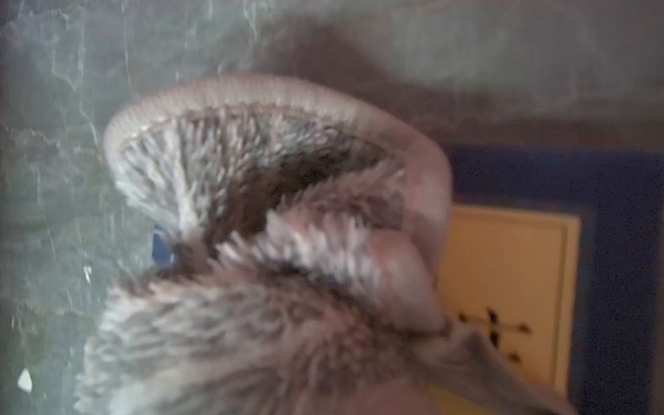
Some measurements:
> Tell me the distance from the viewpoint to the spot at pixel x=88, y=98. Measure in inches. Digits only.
5.2
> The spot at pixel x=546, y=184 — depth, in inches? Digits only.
3.5
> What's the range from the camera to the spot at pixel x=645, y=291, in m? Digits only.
0.088
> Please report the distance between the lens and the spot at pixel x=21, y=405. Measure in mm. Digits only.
144
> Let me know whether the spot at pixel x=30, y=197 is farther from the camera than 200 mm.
no
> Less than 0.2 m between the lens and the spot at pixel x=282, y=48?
yes
